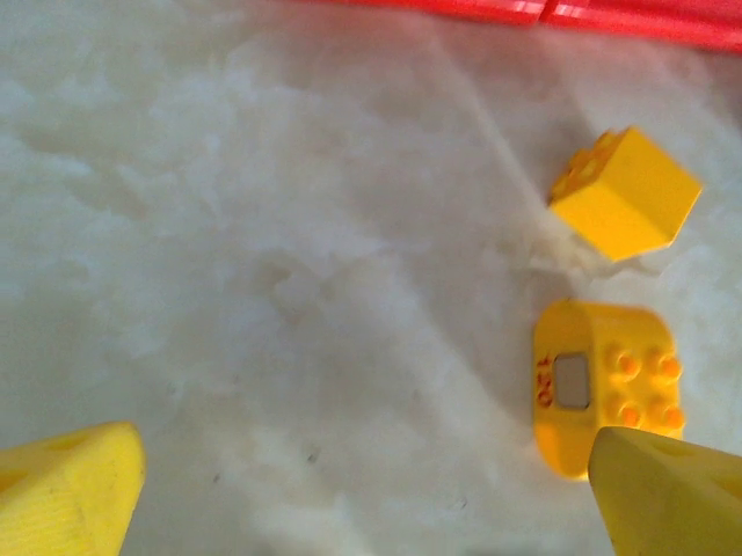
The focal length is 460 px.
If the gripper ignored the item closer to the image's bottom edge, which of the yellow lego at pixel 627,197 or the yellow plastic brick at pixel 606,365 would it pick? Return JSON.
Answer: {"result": "the yellow lego"}
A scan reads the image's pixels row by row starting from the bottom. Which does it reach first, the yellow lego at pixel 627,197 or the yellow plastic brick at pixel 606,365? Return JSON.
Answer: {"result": "the yellow plastic brick"}
